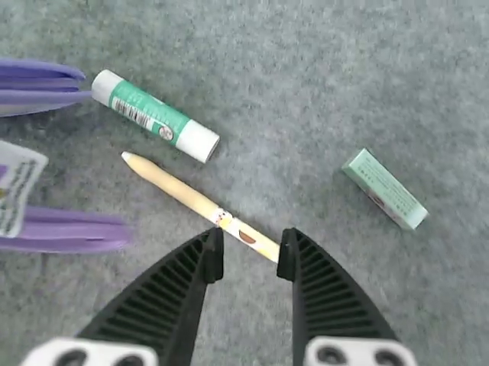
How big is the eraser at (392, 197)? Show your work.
Real size ≈ 6.3 cm
Endpoints: (353, 158), (419, 224)
Size in pixels = √((419 − 353)² + (224 − 158)²) = 93 px
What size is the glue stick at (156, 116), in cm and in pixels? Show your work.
Real size ≈ 8.7 cm
Endpoints: (94, 80), (213, 150)
Size in pixels = √((213 − 94)² + (150 − 80)²) = 138 px
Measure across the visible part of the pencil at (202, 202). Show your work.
Real size ≈ 1.2 cm
Endpoints: (196, 212), (206, 197)
Size in pixels = √((206 − 196)² + (212 − 197)²) = 18 px
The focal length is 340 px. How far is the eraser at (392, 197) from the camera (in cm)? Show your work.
Distance = focal length × real size / size in pixels = 340 × 6.3 / 93 = 23.0 cm
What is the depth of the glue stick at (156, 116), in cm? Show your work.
Distance = focal length × real size / size in pixels = 340 × 8.7 / 138 = 21.4 cm
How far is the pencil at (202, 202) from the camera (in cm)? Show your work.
Distance = focal length × real size / size in pixels = 340 × 1.2 / 18 = 22.7 cm
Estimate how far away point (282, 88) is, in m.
0.240
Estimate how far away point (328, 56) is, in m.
0.246
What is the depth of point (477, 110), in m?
0.251
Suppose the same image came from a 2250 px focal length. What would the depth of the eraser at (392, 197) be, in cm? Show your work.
Distance = focal length × real size / size in pixels = 2250 × 6.3 / 93 = 152.4 cm
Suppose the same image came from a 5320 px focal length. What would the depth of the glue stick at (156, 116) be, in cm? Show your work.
Distance = focal length × real size / size in pixels = 5320 × 8.7 / 138 = 335.4 cm
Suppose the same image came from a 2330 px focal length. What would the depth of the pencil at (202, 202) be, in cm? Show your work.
Distance = focal length × real size / size in pixels = 2330 × 1.2 / 18 = 155.3 cm
